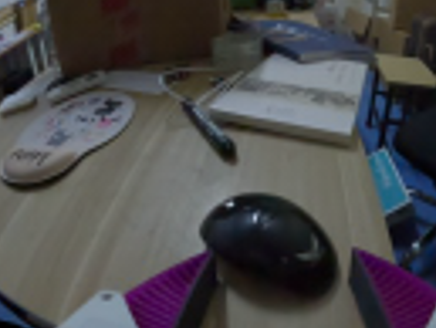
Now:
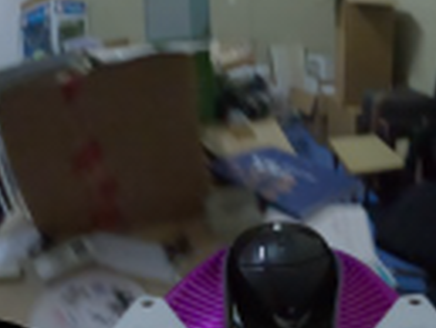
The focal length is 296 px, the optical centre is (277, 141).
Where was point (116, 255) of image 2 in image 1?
[122, 81]
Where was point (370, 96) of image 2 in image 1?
[419, 20]
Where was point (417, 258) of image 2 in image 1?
[431, 167]
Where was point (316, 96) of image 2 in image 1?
[370, 18]
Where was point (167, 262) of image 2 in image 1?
[163, 83]
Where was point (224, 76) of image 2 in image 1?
out of view
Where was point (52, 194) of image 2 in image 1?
[80, 34]
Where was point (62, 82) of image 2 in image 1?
out of view
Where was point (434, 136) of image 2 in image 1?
out of view
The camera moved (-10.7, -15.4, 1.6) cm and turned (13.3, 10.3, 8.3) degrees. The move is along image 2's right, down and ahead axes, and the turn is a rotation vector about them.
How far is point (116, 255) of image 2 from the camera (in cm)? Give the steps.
In image 1: (122, 81)
Lens distortion: too large to triangulate
Depth ≈ 43.7 cm
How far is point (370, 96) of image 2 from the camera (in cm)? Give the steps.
In image 1: (419, 20)
Lens distortion: too large to triangulate
Depth ≈ 174.7 cm
